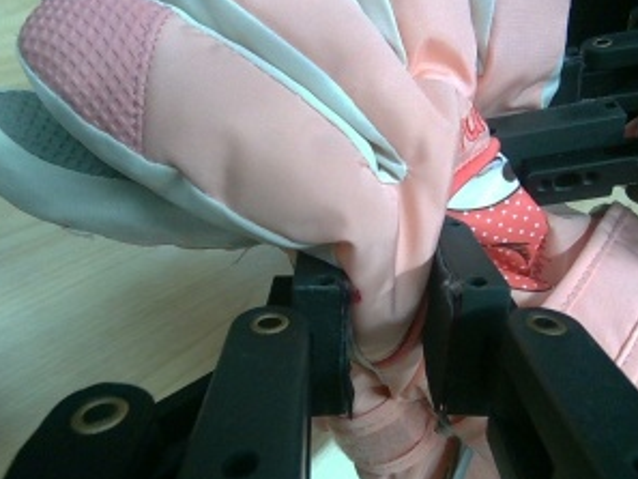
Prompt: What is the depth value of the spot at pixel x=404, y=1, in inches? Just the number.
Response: 3.2

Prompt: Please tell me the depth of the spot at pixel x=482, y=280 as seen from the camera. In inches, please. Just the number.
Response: 2.9

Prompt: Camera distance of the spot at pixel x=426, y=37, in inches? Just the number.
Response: 3.3

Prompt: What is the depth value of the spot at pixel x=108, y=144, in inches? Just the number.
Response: 2.7

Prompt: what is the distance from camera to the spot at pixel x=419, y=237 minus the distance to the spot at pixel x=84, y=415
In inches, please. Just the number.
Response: 1.0

